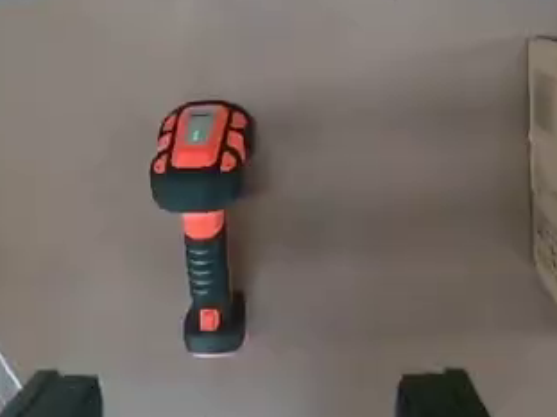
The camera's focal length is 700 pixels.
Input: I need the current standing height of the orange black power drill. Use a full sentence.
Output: As it sits, the orange black power drill is 3.9 in tall.
